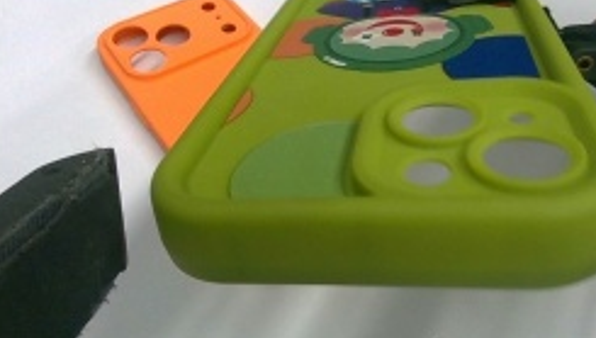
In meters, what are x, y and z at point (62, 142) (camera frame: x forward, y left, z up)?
(0.237, 0.103, 0.012)

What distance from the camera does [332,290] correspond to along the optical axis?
205 mm

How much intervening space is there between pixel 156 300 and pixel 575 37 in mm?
170

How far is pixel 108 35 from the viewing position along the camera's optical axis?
25.7 centimetres

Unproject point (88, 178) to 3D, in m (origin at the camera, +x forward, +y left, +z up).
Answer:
(0.080, 0.030, -0.001)

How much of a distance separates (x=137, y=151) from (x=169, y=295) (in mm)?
68

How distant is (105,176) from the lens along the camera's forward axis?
0.083m

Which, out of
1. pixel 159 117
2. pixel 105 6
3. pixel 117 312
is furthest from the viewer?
pixel 105 6

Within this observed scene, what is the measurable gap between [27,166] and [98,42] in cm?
6.8

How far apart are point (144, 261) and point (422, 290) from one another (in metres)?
0.107

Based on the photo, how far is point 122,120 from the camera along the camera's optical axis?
0.246 meters

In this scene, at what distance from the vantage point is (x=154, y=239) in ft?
0.702

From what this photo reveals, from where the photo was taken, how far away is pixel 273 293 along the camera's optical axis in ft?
0.669

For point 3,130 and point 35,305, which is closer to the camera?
point 35,305

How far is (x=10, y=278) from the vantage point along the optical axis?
0.210 ft

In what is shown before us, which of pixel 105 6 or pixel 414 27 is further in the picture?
pixel 105 6

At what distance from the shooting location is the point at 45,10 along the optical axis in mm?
285
